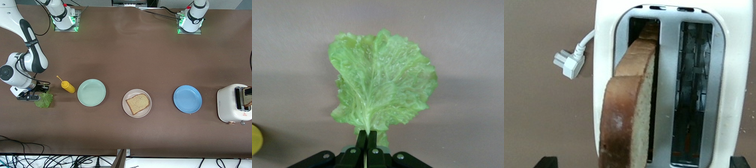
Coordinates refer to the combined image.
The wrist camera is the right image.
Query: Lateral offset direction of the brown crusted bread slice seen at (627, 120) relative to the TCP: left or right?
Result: Left
